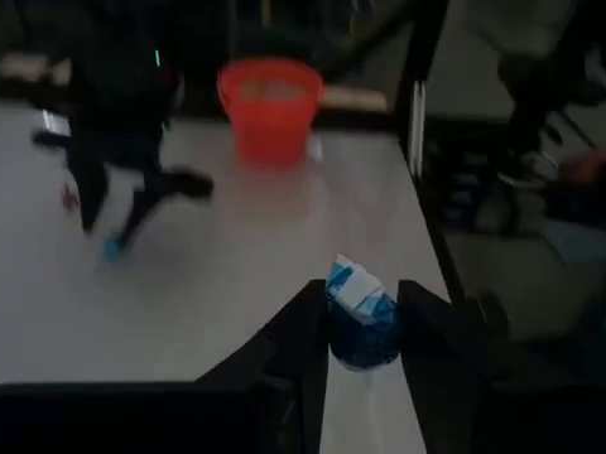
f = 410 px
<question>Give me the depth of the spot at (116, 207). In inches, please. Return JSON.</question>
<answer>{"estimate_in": 22.0}</answer>
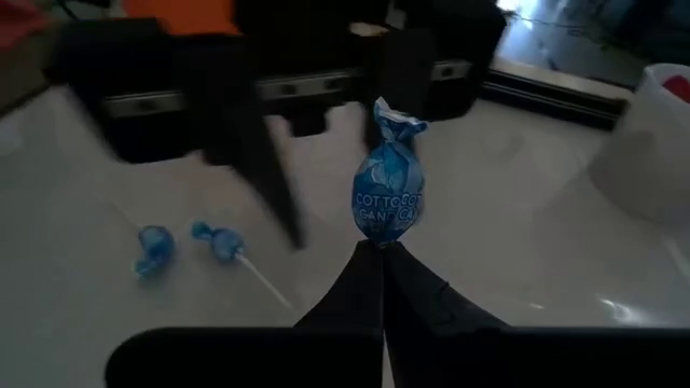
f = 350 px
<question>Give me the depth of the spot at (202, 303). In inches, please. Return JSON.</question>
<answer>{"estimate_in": 8.9}</answer>
